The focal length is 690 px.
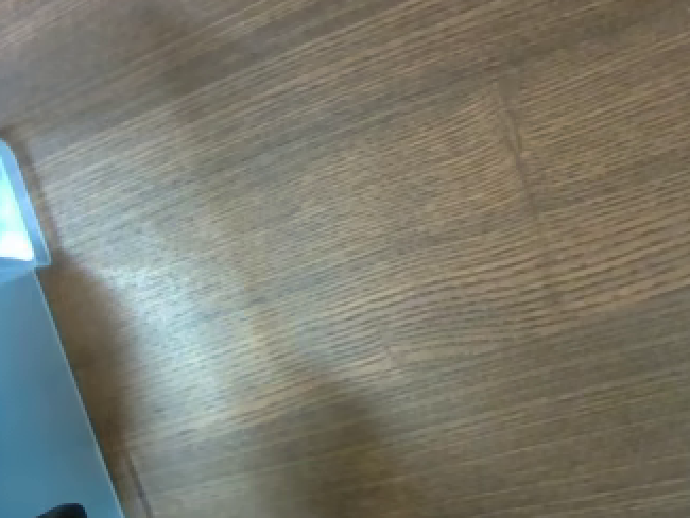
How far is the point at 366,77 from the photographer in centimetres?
29.4

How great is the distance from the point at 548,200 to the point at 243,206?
0.134 meters

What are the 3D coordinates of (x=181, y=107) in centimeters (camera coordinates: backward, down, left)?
(-32.6, -6.8, 7.2)

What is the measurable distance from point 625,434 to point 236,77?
224mm

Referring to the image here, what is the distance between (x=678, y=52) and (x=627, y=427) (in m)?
0.147

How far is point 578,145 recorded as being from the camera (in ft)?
0.865

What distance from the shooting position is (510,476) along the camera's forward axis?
27.6cm

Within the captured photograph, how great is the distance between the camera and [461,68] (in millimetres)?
280

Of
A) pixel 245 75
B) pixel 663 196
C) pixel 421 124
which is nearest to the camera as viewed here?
pixel 663 196

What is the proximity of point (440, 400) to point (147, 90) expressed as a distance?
0.631 feet

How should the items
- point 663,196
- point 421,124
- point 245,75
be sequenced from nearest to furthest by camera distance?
point 663,196
point 421,124
point 245,75

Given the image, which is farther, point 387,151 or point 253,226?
point 253,226

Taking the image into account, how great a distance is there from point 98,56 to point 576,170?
8.84 inches

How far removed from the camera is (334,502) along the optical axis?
1.000ft

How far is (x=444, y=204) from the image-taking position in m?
0.284

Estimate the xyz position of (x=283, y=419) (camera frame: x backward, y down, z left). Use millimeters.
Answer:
(-312, 72, 26)

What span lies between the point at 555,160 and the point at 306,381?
142mm

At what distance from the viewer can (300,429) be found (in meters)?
0.310

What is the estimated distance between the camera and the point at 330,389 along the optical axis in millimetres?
304

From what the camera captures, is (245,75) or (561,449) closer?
(561,449)

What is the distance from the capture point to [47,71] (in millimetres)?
350

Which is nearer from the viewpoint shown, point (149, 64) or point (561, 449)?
point (561, 449)

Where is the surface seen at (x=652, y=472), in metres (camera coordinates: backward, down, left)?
(-0.256, 0.085, -0.122)
